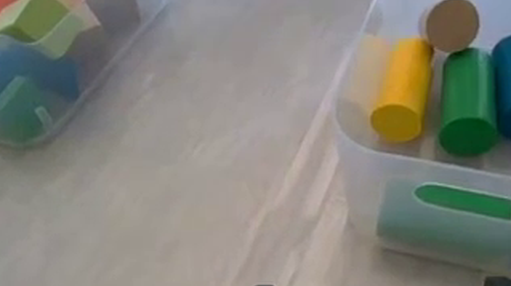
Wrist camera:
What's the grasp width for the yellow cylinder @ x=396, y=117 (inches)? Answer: 1.0
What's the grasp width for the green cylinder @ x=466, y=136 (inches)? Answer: 1.1
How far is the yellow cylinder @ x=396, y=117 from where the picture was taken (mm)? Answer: 289
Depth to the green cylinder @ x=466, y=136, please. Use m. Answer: 0.281
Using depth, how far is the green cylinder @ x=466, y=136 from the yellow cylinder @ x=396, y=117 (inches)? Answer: 1.6
